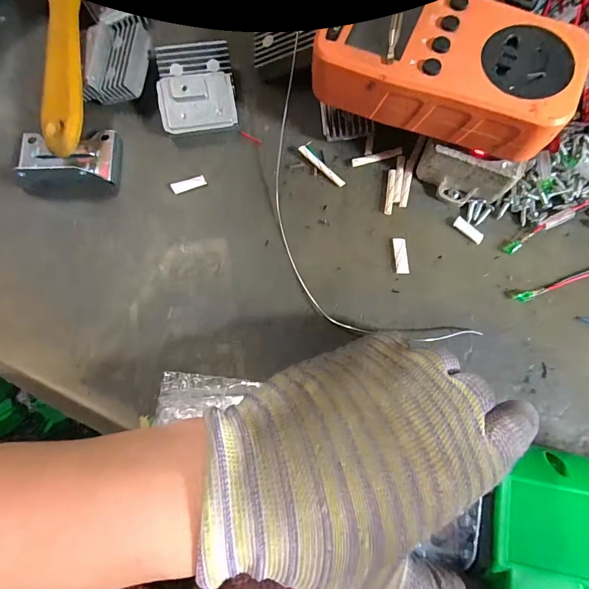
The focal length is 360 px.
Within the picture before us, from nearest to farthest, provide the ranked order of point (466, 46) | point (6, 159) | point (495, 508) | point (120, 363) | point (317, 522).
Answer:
point (317, 522), point (495, 508), point (466, 46), point (120, 363), point (6, 159)

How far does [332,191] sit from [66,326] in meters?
0.179

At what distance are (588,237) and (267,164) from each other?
20.7cm

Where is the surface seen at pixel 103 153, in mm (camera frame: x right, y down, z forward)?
(-120, -89, 228)

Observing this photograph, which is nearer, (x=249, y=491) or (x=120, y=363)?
(x=249, y=491)

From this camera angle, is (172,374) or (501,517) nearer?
(501,517)

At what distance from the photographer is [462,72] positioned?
0.171m

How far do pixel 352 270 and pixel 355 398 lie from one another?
0.310ft

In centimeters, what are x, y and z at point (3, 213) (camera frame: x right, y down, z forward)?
(-17.9, -5.0, 22.3)

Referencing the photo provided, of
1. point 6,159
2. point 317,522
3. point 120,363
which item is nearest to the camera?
point 317,522

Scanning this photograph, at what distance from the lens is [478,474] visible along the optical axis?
0.132 meters

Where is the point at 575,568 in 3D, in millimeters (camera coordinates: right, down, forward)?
(109, 107, 141)

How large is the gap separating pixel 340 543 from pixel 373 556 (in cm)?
1.3

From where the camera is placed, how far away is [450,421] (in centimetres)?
13.9

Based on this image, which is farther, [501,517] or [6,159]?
[6,159]

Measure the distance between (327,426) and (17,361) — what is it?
0.583 ft

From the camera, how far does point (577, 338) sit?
8.39 inches

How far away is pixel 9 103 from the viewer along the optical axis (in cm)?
24.5

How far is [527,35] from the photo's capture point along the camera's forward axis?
0.575 ft

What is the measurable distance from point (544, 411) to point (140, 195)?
0.270 m

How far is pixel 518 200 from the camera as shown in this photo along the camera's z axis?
0.737ft

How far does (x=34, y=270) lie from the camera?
217 millimetres

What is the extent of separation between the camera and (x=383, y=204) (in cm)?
22.9
